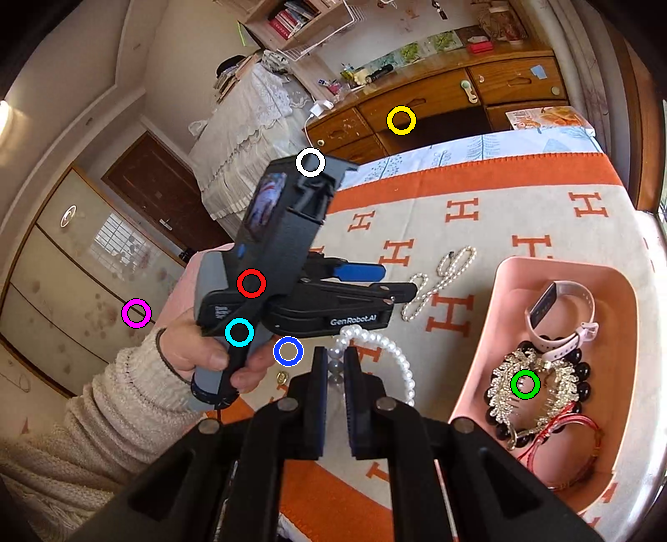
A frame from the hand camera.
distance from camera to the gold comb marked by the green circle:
5.7 inches
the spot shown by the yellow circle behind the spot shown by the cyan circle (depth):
27.8 inches
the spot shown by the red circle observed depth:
5.1 inches
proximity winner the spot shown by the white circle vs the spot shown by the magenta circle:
The spot shown by the white circle
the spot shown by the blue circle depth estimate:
13.6 inches
